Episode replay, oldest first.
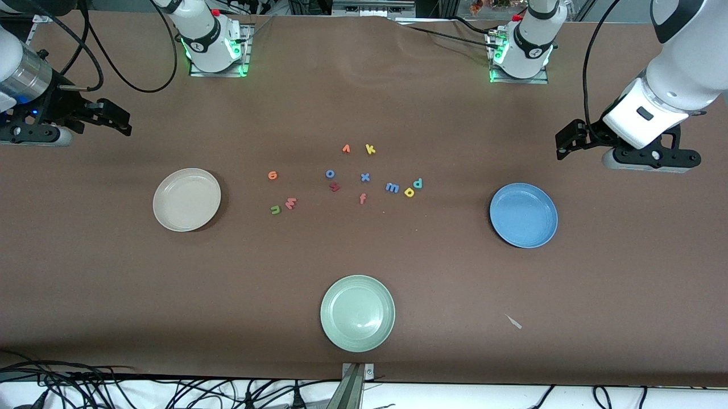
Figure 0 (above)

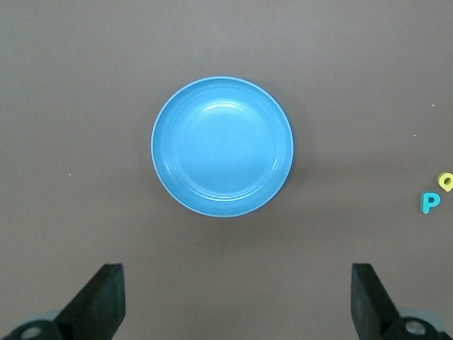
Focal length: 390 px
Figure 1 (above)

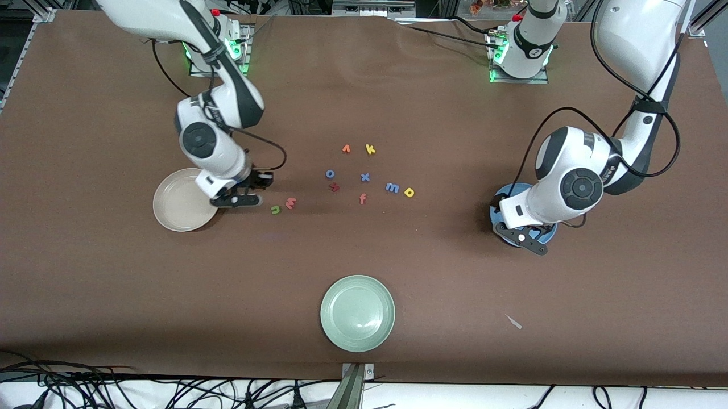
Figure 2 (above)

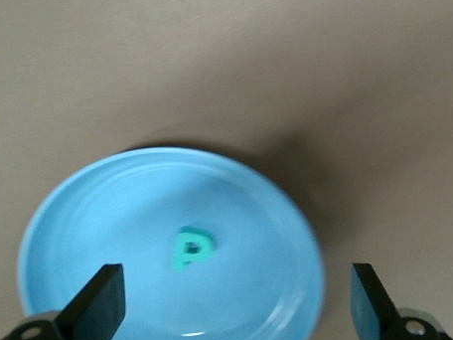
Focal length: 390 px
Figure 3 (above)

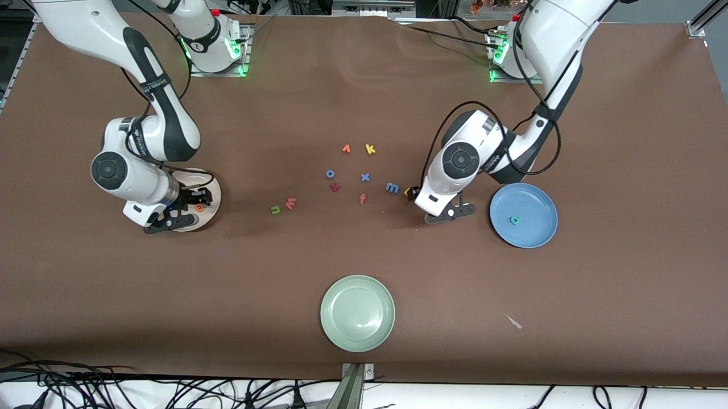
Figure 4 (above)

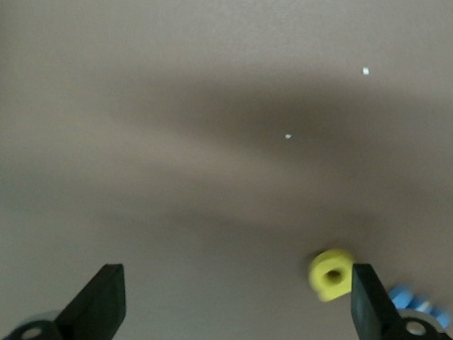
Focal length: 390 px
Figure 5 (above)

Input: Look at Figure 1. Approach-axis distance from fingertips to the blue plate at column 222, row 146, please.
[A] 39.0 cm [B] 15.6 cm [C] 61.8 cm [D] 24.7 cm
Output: [A] 39.0 cm
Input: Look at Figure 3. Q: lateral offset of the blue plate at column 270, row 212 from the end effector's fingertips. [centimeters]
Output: right: 1.5 cm
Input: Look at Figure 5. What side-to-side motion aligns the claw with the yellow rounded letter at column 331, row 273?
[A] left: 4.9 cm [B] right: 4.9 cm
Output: [B] right: 4.9 cm
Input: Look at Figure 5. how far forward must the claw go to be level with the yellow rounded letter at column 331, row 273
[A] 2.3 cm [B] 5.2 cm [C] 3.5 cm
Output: [B] 5.2 cm
